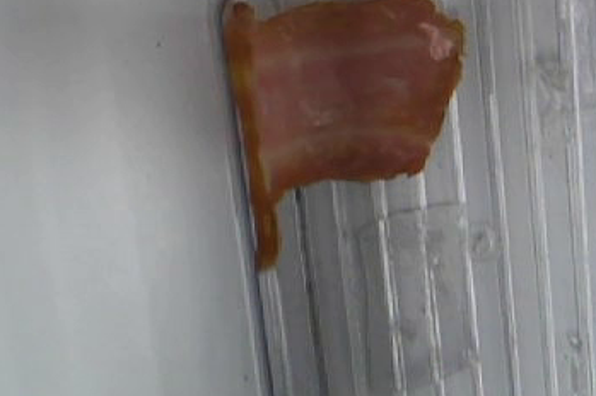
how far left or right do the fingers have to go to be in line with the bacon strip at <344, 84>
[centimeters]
right 1.6 centimeters

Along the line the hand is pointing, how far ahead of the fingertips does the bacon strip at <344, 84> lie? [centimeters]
~10.8 centimeters

